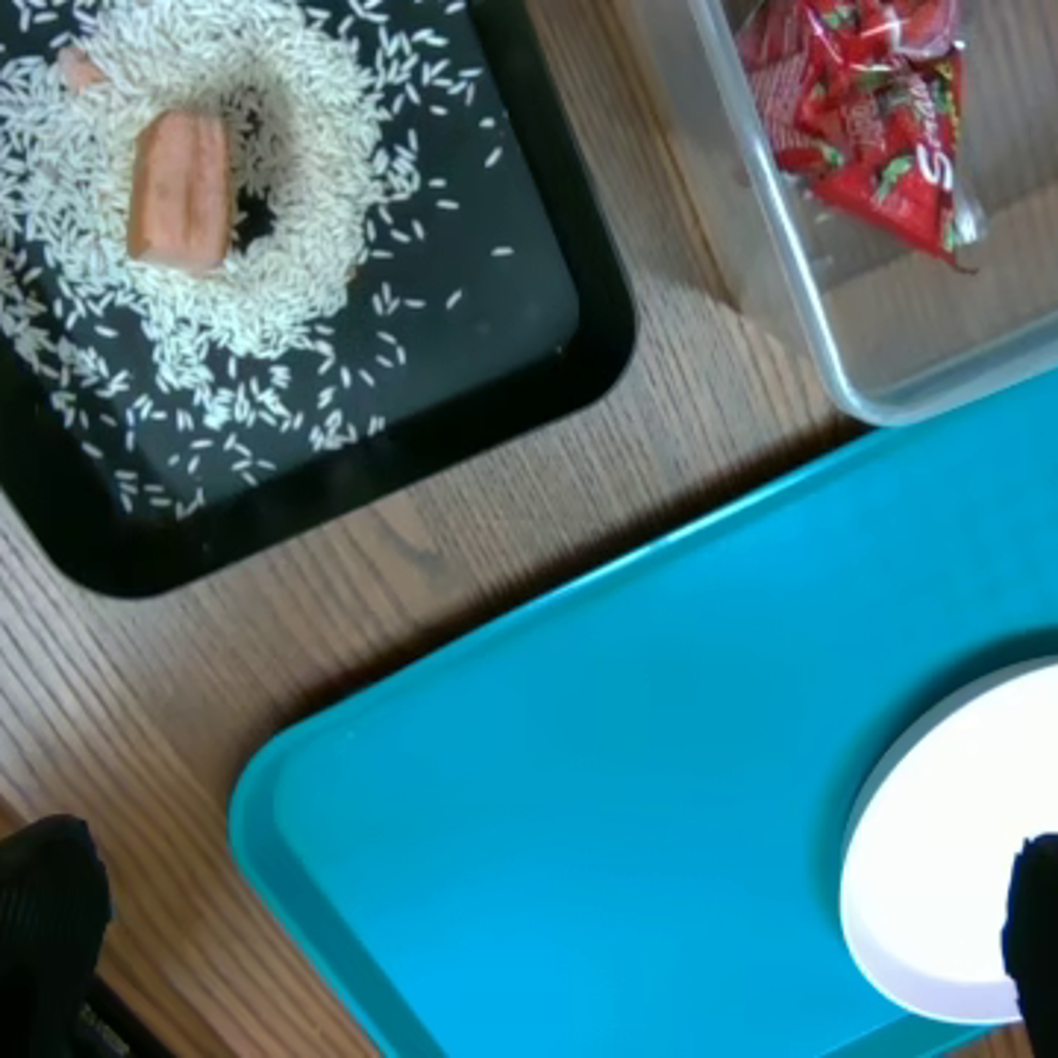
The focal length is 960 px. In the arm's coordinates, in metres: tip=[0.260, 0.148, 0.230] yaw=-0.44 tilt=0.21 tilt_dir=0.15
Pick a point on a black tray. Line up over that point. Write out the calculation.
Black tray: at (492, 392)
Going straight down, the gripper lands at: (434, 396)
Offset right in the picture ≈ 0.019 m
Offset up in the picture ≈ 0.001 m
Picture right, in the arm's axes = (cos(yaw), sin(yaw)) = (cos(-0.44), sin(-0.44)) = (0.905, -0.426)
Picture up, in the arm's axes = (-sin(yaw), cos(yaw)) = (0.426, 0.905)
Move = offset right × picture right + offset up × picture up = 0.019 × (0.905, -0.426) + 0.001 × (0.426, 0.905) = (0.018, -0.007) m
New position = tip + move = (0.260, 0.148) + (0.018, -0.007) = (0.278, 0.141) m
Length of the move = √(0.018² + (-0.007)²) = 0.019 m
Lined up before moving (within 0.02 m)? 0.019 < 0.02, so yes
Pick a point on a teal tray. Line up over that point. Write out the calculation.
Teal tray: at (539, 833)
Going straight down, the gripper lands at: (434, 396)
Offset right in the picture ≈ 0.036 m
Offset up in the picture ≈ -0.178 m
Picture right, in the arm's axes = (cos(yaw), sin(yaw)) = (cos(-0.44), sin(-0.44)) = (0.905, -0.426)
Picture up, in the arm's axes = (-sin(yaw), cos(yaw)) = (0.426, 0.905)
Move = offset right × picture right + offset up × picture up = 0.036 × (0.905, -0.426) + (-0.178) × (0.426, 0.905) = (-0.043, -0.176) m
New position = tip + move = (0.260, 0.148) + (-0.043, -0.176) = (0.217, -0.028) m
Length of the move = √((-0.043)² + (-0.176)²) = 0.181 m
Lined up before moving (within 0.02 m)? 0.181 ≥ 0.02, so no
